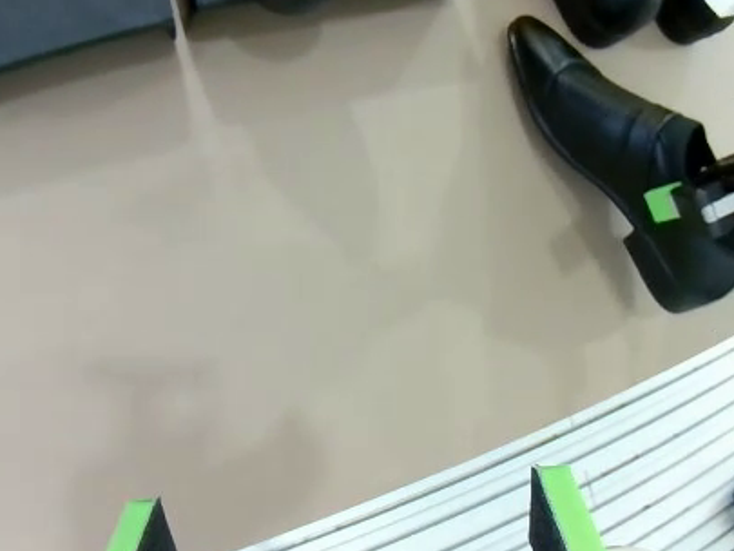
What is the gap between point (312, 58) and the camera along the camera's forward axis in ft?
1.576

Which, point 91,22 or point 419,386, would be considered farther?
point 419,386

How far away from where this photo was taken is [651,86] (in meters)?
0.569

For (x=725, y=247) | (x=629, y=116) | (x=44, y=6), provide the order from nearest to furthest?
(x=44, y=6) → (x=725, y=247) → (x=629, y=116)

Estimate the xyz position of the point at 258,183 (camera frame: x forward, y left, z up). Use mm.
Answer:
(455, 76, 65)

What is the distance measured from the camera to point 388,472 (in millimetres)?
447

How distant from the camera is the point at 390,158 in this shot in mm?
484

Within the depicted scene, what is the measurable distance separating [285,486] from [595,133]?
33.8 centimetres

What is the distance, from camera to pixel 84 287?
1.352 ft

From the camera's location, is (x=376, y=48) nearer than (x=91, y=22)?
No

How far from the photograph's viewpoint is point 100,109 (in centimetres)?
43.2

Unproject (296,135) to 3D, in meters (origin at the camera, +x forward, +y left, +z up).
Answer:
(0.468, 0.050, 0.102)

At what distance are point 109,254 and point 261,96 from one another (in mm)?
157

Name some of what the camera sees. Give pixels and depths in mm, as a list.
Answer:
- slatted white panel (484, 539): 601 mm

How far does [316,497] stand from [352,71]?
0.313 meters

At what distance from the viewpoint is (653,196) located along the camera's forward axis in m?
0.434

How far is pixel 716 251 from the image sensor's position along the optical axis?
415 millimetres

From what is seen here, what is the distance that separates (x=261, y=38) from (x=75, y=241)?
20.3 cm
